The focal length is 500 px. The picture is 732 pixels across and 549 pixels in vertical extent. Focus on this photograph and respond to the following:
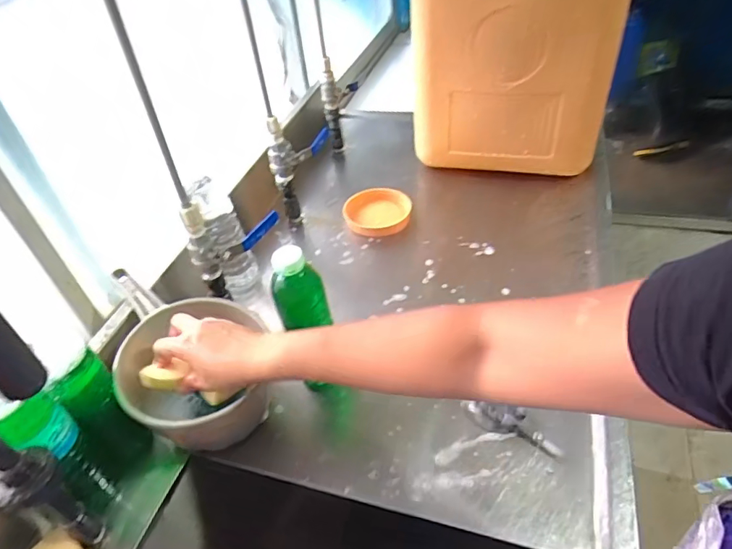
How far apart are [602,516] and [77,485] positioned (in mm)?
531

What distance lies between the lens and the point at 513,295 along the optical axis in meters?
0.735

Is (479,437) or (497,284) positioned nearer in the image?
(479,437)

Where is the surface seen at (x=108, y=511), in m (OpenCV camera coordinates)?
(-0.284, 0.261, 0.552)

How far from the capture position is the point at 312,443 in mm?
585

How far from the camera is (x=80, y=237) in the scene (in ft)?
2.200

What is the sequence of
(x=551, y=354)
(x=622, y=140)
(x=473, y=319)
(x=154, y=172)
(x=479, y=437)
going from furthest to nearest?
(x=622, y=140) → (x=154, y=172) → (x=479, y=437) → (x=473, y=319) → (x=551, y=354)

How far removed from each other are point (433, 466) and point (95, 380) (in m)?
0.376

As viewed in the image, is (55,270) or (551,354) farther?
(55,270)

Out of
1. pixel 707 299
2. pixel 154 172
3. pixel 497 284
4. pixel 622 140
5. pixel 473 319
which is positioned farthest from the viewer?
pixel 622 140

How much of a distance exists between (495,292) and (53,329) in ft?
1.998

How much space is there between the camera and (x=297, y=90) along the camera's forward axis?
1.107m

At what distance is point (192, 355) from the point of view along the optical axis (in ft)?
1.623

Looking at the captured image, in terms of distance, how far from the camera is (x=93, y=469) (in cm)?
53.9

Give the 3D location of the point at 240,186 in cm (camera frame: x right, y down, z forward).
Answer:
(-20.8, -14.7, 82.7)

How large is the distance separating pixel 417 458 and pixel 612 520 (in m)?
0.199

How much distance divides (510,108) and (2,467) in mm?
814

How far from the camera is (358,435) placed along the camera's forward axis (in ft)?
1.932

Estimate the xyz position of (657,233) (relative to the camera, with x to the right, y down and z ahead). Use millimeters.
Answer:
(1183, -168, 2031)

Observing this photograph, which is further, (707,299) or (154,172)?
(154,172)

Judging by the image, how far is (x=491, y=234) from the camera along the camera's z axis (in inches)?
33.07

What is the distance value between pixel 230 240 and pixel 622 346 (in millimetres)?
563

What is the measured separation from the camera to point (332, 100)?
0.971 meters
